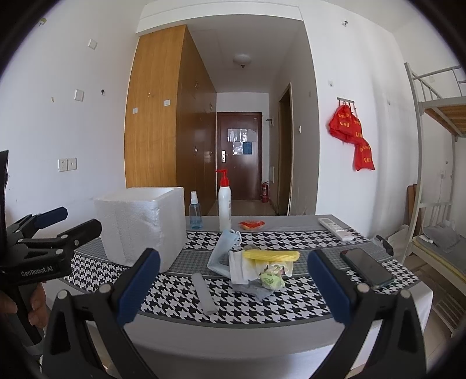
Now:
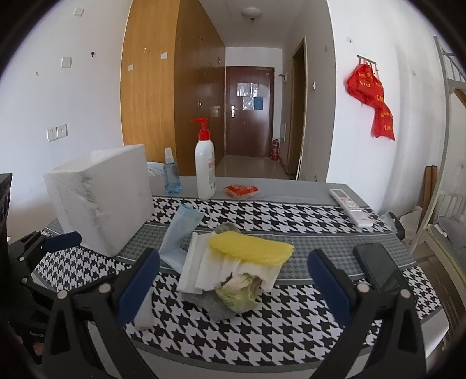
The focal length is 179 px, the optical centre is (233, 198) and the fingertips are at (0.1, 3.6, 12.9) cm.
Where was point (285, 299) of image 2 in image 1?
[300, 284]
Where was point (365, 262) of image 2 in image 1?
[350, 260]
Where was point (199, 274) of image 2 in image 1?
[243, 272]
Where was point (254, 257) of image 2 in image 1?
[277, 258]
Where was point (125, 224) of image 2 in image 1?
[173, 248]
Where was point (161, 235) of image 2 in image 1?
[200, 256]
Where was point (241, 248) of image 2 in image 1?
[266, 255]
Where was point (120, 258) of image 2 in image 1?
[170, 273]
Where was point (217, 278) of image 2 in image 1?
[255, 274]
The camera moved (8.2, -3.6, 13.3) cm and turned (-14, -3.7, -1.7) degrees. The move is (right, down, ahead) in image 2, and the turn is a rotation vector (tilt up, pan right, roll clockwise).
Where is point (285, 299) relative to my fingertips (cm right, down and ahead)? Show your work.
In image 1: (300, 284)
Lens distortion: large, but it has little effect on this depth
Corrected for the turn = (300, 284) rotated by (14, 3.7, 1.7) degrees = (306, 238)
Disparity in y = 238 - 299 = -61 px
Pixels from centre = 238 - 198 = 40 px
Depth = (focal length × move down - pixels from centre × move ahead) / disparity = (179 × (-3.6) - 40 × 13.3) / (-61) = (-644.4 - 532) / (-61) = -1176.4 / (-61) = 19.3 cm
Right of the camera ≈ 6.6 cm
Down from the camera ≈ 12.7 cm
Offset = (right, down, depth) - fingertips = (6.6, 12.7, 19.3) - (0.1, 3.6, 12.9) = (6.5, 9.1, 6.4) cm
Between the fingers? no
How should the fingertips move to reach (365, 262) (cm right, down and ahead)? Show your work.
In image 1: (350, 260)
Lens distortion: large, but it has little effect on this depth
Corrected for the turn = (350, 260) rotated by (14, 3.7, 1.7) degrees = (359, 219)
Disparity in y = 219 - 262 = -43 px
Pixels from centre = 219 - 198 = 21 px
Depth = (focal length × move down - pixels from centre × move ahead) / disparity = (179 × (-3.6) - 21 × 13.3) / (-43) = (-644.4 - 279.3) / (-43) = -923.7 / (-43) = 21.5 cm
Right of the camera ≈ 21.3 cm
Down from the camera ≈ 10.4 cm
Offset = (right, down, depth) - fingertips = (21.3, 10.4, 21.5) - (0.1, 3.6, 12.9) = (21.2, 6.8, 8.6) cm
Between the fingers? no
